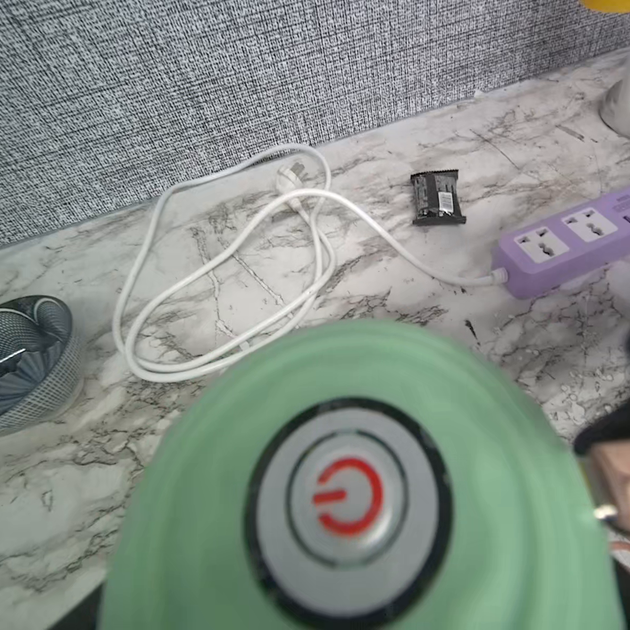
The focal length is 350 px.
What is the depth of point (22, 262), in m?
0.413
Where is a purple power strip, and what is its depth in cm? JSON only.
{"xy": [607, 228], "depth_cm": 30.0}
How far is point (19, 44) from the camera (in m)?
0.356
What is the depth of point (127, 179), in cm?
46.7
